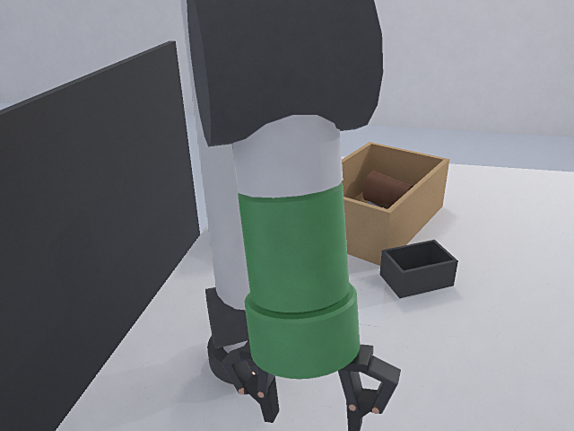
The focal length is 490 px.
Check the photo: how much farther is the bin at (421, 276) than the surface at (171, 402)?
Roughly 17.5 centimeters
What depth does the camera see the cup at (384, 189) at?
Roughly 111.3 centimeters
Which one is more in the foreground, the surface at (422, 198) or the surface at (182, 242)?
The surface at (422, 198)
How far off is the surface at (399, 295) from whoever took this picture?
Roughly 85.7 centimeters
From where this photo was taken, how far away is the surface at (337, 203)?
Roughly 28.2 centimeters
